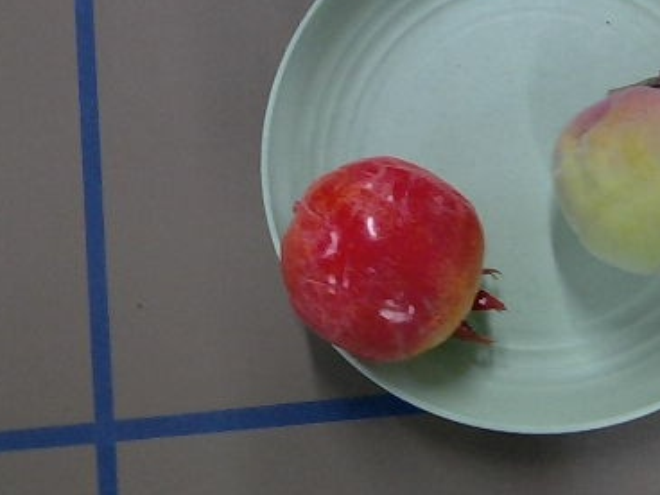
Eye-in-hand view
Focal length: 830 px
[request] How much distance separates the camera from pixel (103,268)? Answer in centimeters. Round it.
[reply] Roughly 41cm.
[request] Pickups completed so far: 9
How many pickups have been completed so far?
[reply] 9 pickups.
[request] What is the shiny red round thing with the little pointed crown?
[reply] It looks like a pomegranate.
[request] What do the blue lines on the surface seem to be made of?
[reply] They look like strips of adhesive tape.
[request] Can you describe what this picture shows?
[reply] A pomegranate and a yellowish-pink fruit that looks like a peach are on a pale green plate, which sits on a grayish-brown surface marked with blue lines.
